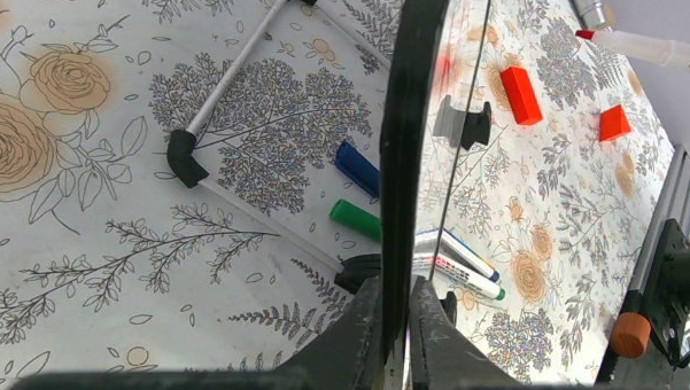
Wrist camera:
### Say which is nearer to the lens: the surface at (x=276, y=49) or the surface at (x=478, y=255).
the surface at (x=276, y=49)

### Determine the distance from the surface at (x=375, y=246) to the surface at (x=478, y=255). I need it in millimetres. No need to be exact.
92 mm

### Are the camera and the surface at (x=375, y=246) separated by more than 640 mm? Yes or no?
no

### Is it the case that the surface at (x=343, y=335) is closer to the camera than the surface at (x=663, y=99)? Yes or no?
yes

### please estimate depth for the surface at (x=317, y=304)
I need it in millimetres. No need to be exact.
246 mm

### How far would I have to move to get from the surface at (x=317, y=304) to the surface at (x=155, y=69) in a straight line? I need it in millimetres. No need to be exact.
133 mm

### Distance from camera to the surface at (x=155, y=69): does it exceed 170 mm? Yes or no?
yes

